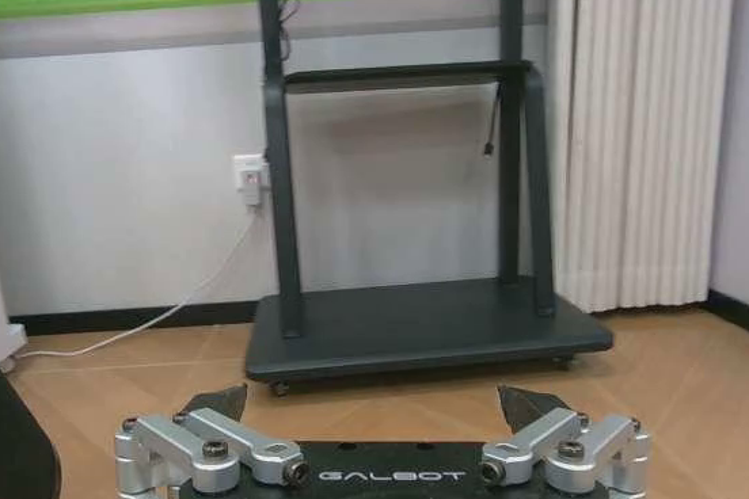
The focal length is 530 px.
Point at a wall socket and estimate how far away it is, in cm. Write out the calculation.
Position in the image: (250, 167)
Endpoints: (251, 155), (251, 205)
Size in pixels = 205 - 155 = 50 px
True size: about 12.4 cm
Depth = focal length * true size / size in pixels = 530 * 12.4 / 50 = 131.4 cm
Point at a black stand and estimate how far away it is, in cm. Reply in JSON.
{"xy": [512, 317], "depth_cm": 110.0}
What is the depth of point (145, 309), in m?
1.395
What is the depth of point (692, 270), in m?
1.248
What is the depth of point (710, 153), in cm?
118.2
